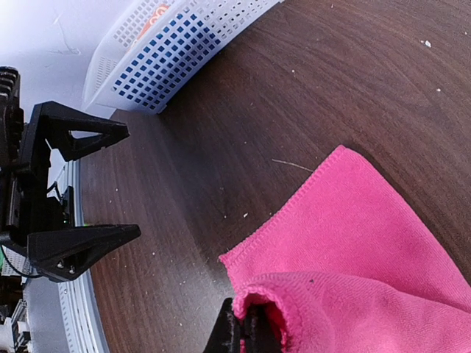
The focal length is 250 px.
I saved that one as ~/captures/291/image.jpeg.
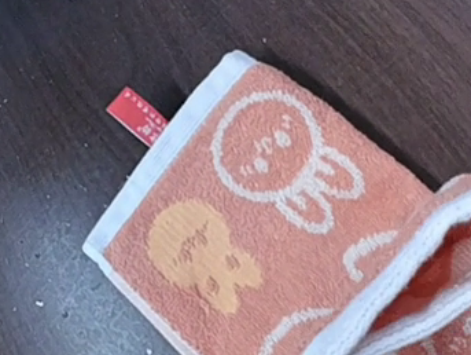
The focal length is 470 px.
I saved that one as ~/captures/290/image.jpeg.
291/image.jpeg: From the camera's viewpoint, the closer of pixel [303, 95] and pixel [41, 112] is pixel [41, 112].
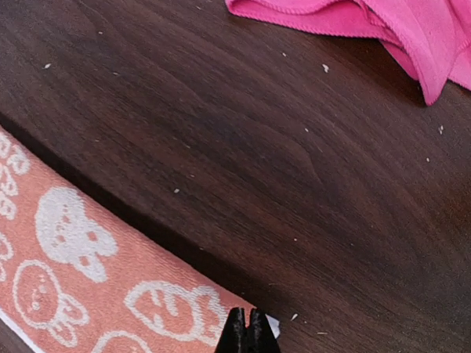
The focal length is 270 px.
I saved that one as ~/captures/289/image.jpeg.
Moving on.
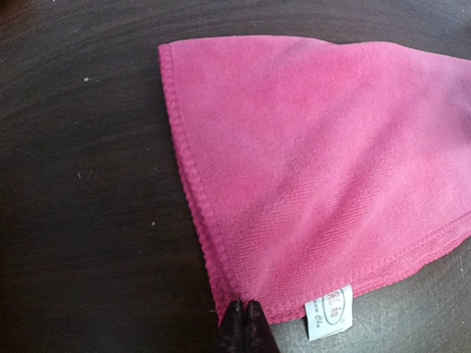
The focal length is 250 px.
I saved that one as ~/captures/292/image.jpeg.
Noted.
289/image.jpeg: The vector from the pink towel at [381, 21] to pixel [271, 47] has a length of nine centimetres.
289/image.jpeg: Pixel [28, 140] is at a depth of sixteen centimetres.
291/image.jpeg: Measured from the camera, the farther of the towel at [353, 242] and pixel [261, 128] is pixel [261, 128].
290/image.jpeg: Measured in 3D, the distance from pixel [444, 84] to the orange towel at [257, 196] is eleven centimetres.
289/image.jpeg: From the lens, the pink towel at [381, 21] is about sixteen centimetres away.
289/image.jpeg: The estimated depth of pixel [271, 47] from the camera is eighteen centimetres.
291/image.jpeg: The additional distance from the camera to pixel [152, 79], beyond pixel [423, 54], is twelve centimetres.
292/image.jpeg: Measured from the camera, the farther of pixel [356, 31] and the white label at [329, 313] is pixel [356, 31].
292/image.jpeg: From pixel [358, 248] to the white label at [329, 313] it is three centimetres.
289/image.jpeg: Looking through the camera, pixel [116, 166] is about sixteen centimetres away.
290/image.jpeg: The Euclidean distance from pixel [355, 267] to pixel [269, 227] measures four centimetres.
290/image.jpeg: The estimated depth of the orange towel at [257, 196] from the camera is twenty-one centimetres.
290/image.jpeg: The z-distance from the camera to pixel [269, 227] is twenty-one centimetres.
